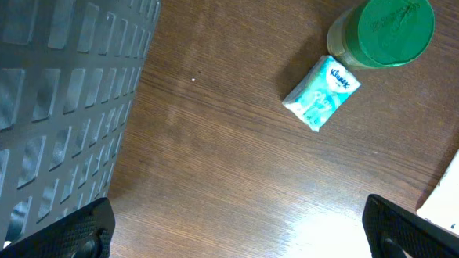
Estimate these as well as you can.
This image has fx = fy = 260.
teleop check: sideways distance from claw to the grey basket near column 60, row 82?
Left: 9.0 centimeters
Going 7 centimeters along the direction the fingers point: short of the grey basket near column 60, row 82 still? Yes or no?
No
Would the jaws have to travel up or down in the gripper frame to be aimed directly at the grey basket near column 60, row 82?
Up
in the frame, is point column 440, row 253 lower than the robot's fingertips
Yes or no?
Yes
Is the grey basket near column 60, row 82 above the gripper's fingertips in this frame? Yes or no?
Yes
